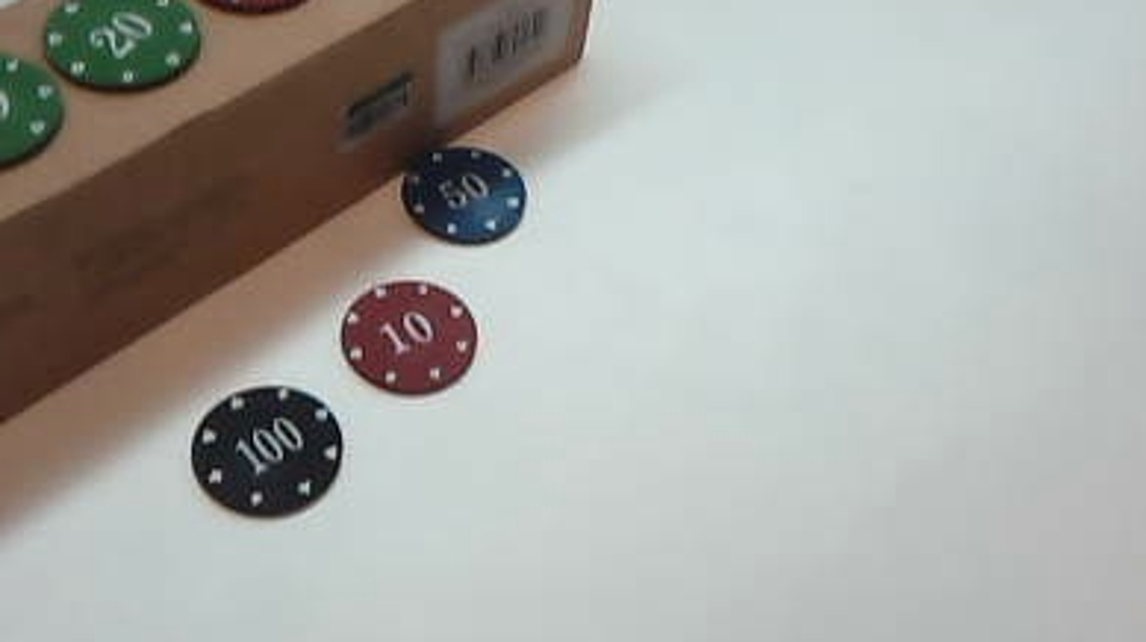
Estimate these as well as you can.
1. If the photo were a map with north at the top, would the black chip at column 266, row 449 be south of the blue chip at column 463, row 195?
yes
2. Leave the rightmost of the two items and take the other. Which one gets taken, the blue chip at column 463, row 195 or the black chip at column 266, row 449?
the black chip
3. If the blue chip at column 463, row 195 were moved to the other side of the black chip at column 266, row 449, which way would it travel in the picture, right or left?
left
